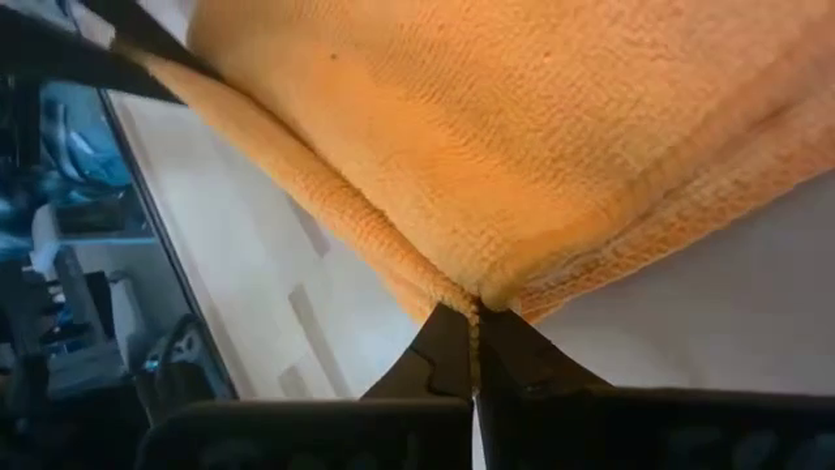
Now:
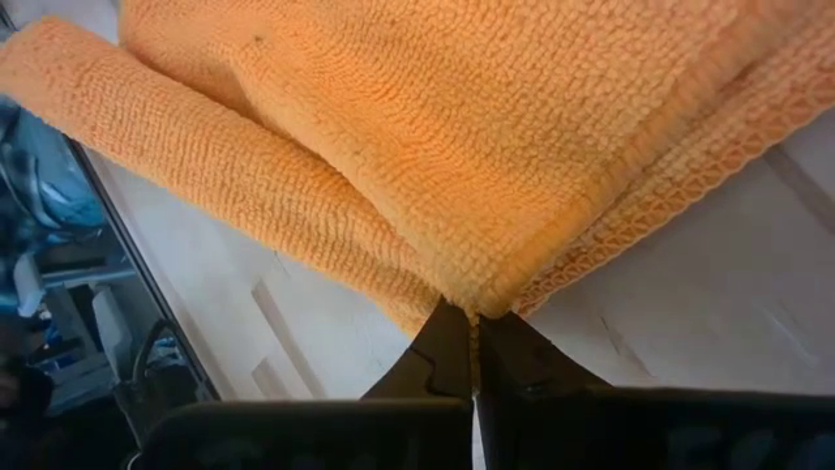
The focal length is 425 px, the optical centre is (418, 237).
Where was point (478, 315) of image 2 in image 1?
on the gripper
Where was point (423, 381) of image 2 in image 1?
on the gripper
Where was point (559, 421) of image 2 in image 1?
on the gripper
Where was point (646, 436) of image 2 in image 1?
on the gripper
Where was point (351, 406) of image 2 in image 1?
on the gripper
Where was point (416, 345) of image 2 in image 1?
on the gripper
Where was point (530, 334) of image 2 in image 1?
on the gripper
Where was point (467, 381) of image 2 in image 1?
on the gripper
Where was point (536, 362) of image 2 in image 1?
on the gripper
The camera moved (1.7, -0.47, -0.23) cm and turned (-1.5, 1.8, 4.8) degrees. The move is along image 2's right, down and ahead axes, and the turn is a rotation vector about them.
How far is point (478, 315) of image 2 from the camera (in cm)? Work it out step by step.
Match in image 1: it moves with the camera, so can't triangulate
Estimated depth ≈ 9.2 cm
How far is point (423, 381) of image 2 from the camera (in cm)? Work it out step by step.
Match in image 1: it moves with the camera, so can't triangulate
Estimated depth ≈ 6.2 cm
